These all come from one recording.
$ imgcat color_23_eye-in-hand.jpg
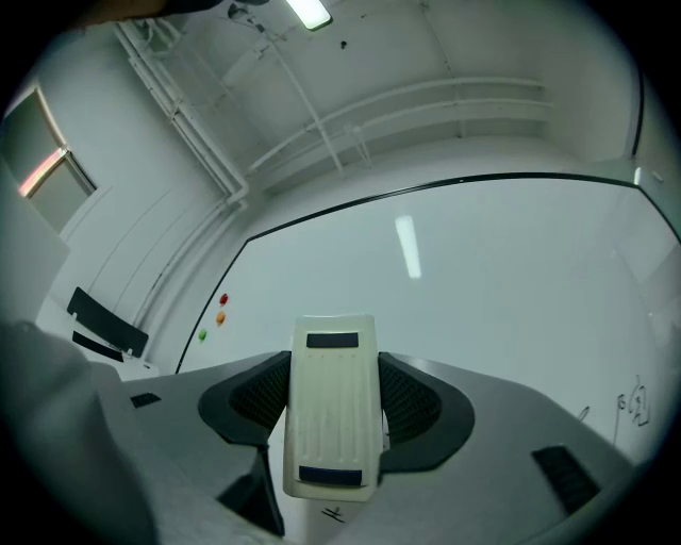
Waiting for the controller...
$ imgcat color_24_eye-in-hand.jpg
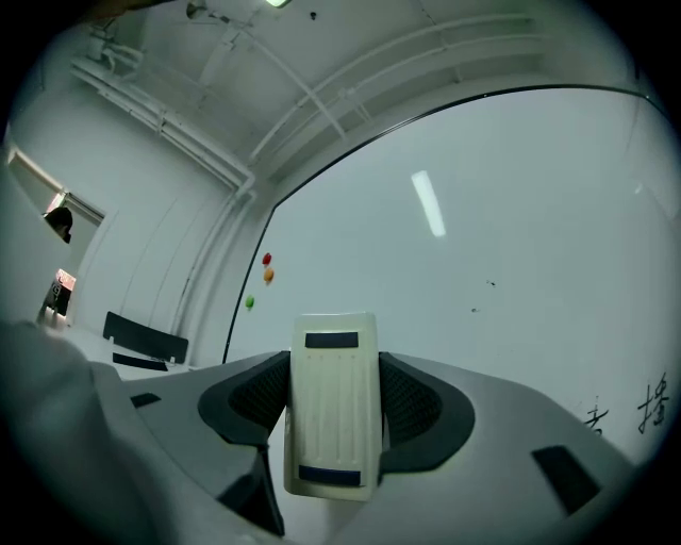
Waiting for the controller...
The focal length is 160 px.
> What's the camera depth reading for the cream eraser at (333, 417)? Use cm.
6.6
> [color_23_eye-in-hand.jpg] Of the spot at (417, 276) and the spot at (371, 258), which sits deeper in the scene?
spot at (371, 258)
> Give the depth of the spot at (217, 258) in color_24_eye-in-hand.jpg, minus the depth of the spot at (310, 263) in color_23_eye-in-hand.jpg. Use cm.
122.3
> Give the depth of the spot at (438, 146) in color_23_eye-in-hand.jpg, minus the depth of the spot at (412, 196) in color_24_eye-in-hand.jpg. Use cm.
102.5
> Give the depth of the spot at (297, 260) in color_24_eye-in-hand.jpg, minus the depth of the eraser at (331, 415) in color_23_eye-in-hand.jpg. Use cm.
20.2
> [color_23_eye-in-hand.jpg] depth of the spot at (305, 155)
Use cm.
165.7
